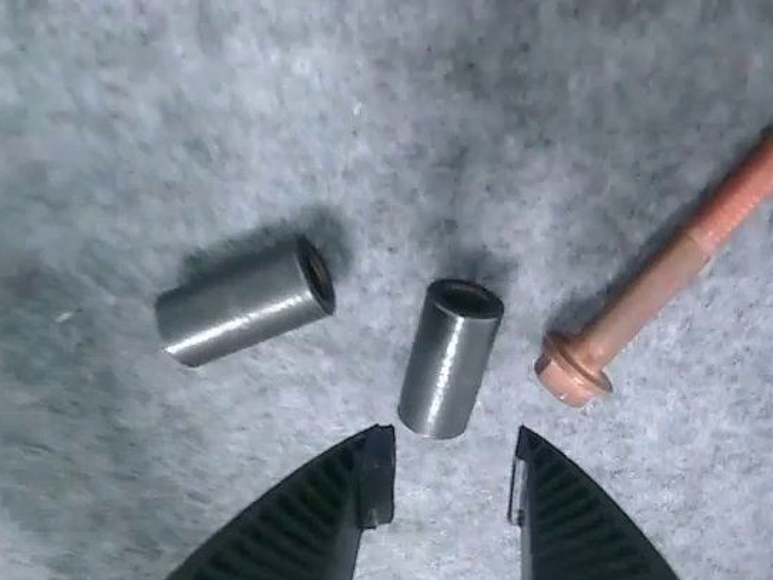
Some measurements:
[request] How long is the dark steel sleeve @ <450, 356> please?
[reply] 3.7 cm
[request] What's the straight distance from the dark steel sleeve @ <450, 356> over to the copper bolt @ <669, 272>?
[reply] 5.1 cm
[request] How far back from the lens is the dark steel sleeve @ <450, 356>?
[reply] 14.1 cm
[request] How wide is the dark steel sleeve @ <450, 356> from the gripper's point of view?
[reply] 1.7 cm
